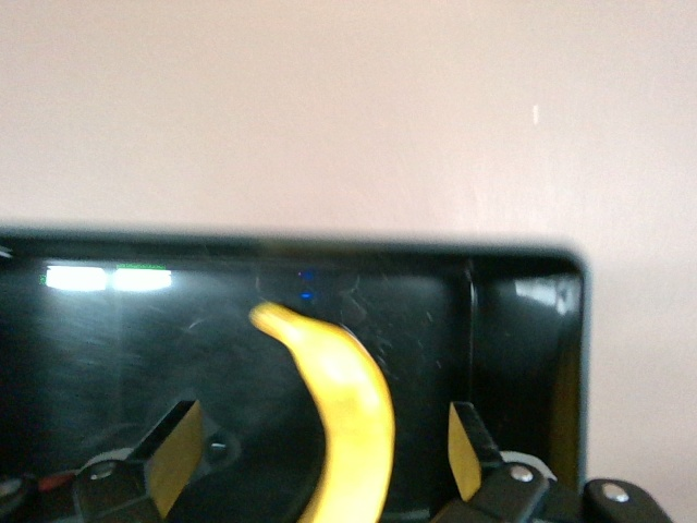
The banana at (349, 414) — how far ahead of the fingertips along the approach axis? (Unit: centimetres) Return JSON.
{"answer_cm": 5.4}
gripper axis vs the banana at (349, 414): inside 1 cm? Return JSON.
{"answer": false}
